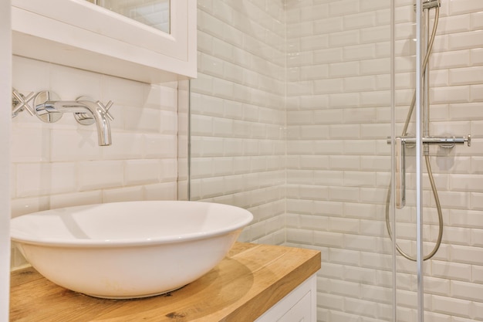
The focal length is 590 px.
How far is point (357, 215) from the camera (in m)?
1.73
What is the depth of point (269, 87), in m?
1.82
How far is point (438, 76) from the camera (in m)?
1.95
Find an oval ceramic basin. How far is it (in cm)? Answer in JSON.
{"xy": [129, 245], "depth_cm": 91.3}
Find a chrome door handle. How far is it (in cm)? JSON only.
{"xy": [400, 173], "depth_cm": 165.3}
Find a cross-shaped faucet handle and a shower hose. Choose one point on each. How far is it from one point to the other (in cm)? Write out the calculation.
Cross-shaped faucet handle: at (21, 103), depth ~ 114.3 cm
Shower hose: at (425, 157), depth ~ 194.1 cm
Gap across the image ~ 103.9 cm
Depth gap = 194.1 - 114.3 = 79.8 cm
Total distance = sqrt(gap across the image**2 + depth gap**2) = sqrt(103.9**2 + 79.8**2) = 131.0 cm
